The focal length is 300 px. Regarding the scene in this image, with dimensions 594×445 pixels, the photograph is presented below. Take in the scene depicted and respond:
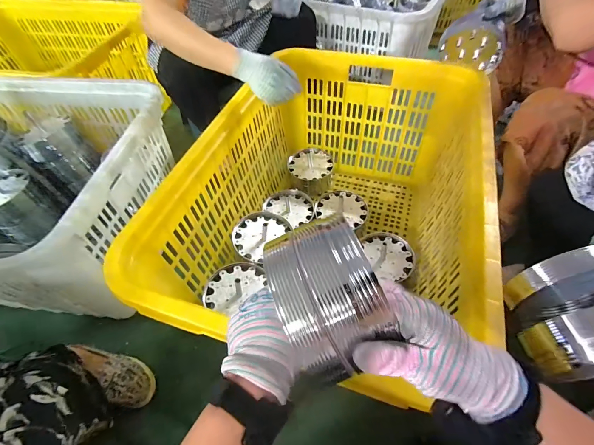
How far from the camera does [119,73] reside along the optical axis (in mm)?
1135

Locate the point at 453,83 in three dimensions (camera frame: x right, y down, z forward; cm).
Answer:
(42.1, -37.7, 81.5)

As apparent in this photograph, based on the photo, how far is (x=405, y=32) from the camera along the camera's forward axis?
1.114 metres

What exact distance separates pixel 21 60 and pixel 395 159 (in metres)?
1.803

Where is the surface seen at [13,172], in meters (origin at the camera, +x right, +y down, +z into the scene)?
(-0.833, -0.148, 0.887)

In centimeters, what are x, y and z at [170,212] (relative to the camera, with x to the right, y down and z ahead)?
(-24.3, -1.8, 57.9)

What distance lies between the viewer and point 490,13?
748 mm

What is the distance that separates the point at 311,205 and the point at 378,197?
0.276 meters

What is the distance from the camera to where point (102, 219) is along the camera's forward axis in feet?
2.162

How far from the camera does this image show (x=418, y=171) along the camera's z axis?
3.409 feet

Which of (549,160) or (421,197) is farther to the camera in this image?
(421,197)

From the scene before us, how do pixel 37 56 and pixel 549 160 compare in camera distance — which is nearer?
pixel 549 160

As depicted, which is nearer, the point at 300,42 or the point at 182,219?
the point at 182,219

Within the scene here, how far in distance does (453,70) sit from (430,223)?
407 mm

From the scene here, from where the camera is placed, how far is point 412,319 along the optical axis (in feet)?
0.802

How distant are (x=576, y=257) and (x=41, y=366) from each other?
2.671 feet

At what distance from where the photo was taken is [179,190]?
0.591 meters

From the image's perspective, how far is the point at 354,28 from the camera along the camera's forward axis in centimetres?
115.7

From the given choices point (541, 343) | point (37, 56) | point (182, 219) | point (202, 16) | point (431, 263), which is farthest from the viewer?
point (37, 56)

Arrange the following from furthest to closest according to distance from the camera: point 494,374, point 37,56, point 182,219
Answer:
1. point 37,56
2. point 182,219
3. point 494,374

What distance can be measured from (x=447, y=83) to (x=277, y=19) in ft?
1.862

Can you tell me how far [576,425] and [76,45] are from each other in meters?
1.985

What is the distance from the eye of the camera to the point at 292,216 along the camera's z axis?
937mm
